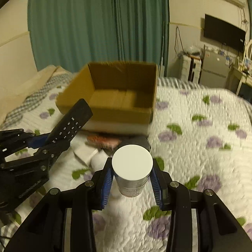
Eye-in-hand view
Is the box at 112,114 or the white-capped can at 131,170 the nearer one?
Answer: That would be the white-capped can.
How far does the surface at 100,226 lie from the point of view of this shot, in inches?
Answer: Approximately 5.2in.
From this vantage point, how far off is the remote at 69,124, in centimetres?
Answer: 15.8cm, roughly.
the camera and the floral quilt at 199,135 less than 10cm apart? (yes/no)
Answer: no
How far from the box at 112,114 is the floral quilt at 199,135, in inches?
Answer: Approximately 7.9in.
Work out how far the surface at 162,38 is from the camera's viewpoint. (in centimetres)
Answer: The camera is 153.4cm from the surface at 162,38.
